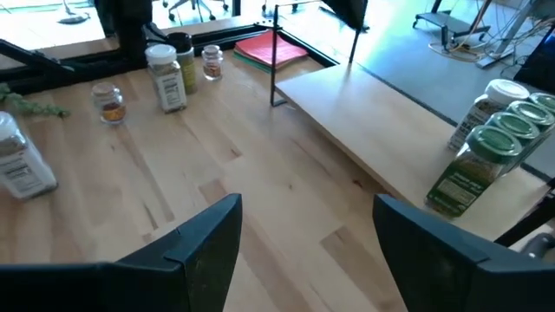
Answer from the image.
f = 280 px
If this photo were rotated 90 degrees clockwise, would the green-lidded spice jar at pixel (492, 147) end up nearer the bottom or top? Bottom.
Which way should the camera turn, right or left, for the long narrow shelf board at pixel (392, 135) to leave the frame before whatever is at the centre of the current view does? Left.
Does the left side of the frame lie nearer to the green-lidded spice jar than the right side does? No.
